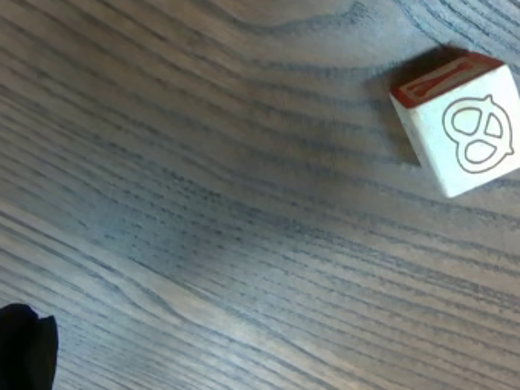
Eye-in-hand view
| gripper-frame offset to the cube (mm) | right 50, then up 24, then forward 60 |
